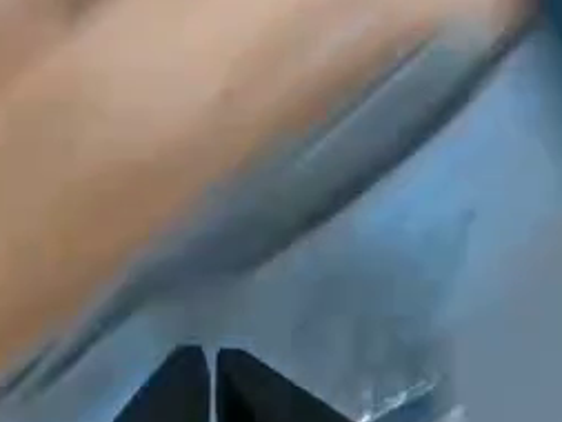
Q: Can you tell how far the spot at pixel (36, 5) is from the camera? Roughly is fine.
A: about 13 cm
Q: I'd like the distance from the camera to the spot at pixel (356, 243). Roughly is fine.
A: about 14 cm
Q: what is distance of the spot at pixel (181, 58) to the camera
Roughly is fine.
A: about 14 cm
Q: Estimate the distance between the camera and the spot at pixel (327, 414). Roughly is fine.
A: about 8 cm
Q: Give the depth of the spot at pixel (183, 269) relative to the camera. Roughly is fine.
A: about 14 cm
